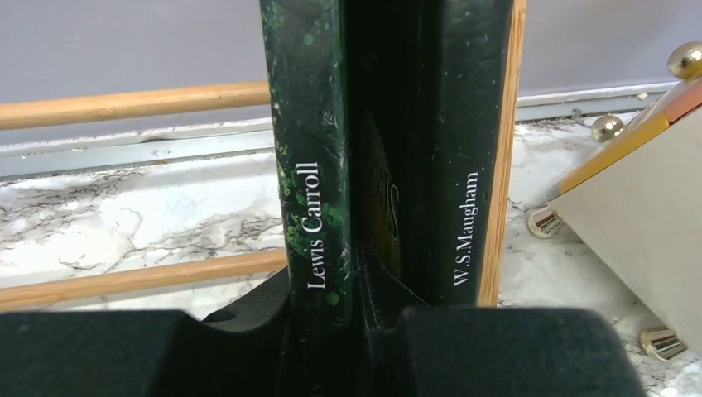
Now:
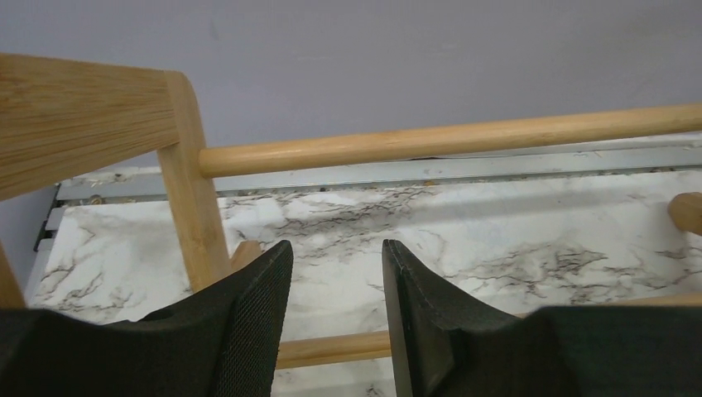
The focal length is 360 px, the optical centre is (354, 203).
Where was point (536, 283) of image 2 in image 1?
[216, 249]
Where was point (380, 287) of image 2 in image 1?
[70, 264]
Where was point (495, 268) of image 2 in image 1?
[183, 239]
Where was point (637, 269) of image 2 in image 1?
hidden
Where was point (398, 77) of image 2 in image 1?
[47, 68]
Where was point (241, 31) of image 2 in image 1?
out of view
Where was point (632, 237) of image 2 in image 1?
hidden
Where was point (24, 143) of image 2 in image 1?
out of view
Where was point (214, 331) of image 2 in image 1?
on the gripper
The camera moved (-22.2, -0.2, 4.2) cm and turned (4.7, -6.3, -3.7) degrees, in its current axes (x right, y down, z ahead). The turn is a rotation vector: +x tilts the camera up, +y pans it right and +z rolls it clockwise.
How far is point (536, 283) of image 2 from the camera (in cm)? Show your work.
Match in image 1: (216, 249)
Lens distortion: small
Without the rotation = (216, 249) rotated by (-4.7, 6.3, 3.7) degrees = (255, 270)
Shift in x = 255 − 536 = -281 px
Pixels from centre = 255 − 354 = -99 px
Depth = (focal length × move right − pixels from centre × move ahead) / shift = (360 × (-22.2) − (-99) × 4.2) / (-281) = (-7992 − (-415.8)) / (-281) = -7576.2 / (-281) = 27.0 cm
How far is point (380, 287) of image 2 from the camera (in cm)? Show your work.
Match in image 1: (70, 264)
Lens distortion: small
Without the rotation = (70, 264) rotated by (-4.7, 6.3, 3.7) degrees = (122, 273)
Shift in x = 122 − 380 = -258 px
Pixels from centre = 122 − 354 = -232 px
Depth = (focal length × move right − pixels from centre × move ahead) / shift = (360 × (-22.2) − (-232) × 4.2) / (-258) = (-7992 − (-974.4)) / (-258) = -7017.6 / (-258) = 27.2 cm
